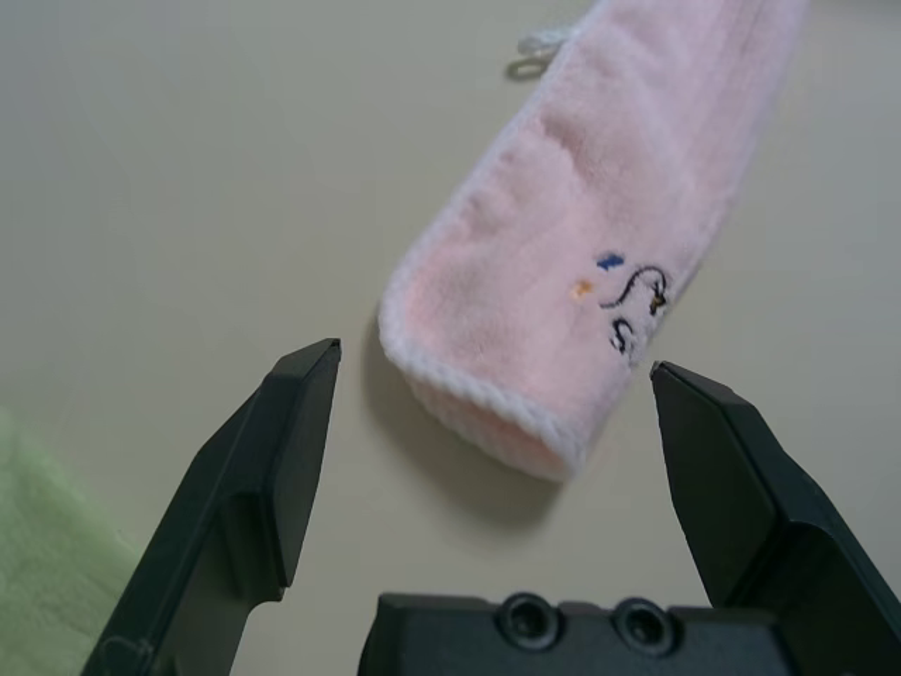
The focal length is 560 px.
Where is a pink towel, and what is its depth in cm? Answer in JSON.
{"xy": [524, 309], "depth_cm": 21.2}
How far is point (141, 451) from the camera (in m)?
0.210
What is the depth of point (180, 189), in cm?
25.9
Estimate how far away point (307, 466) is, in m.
0.103
